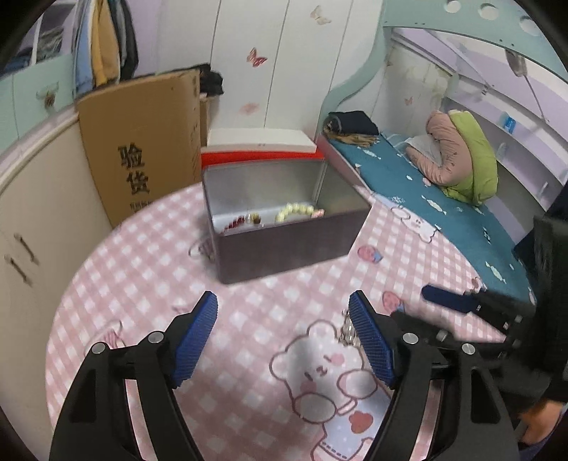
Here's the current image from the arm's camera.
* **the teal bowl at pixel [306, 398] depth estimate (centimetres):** Can't see any teal bowl
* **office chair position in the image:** Can't see any office chair
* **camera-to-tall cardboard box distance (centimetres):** 62
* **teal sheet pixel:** [444, 220]
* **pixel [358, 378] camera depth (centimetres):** 15
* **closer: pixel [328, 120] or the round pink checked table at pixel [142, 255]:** round pink checked table at pixel [142, 255]
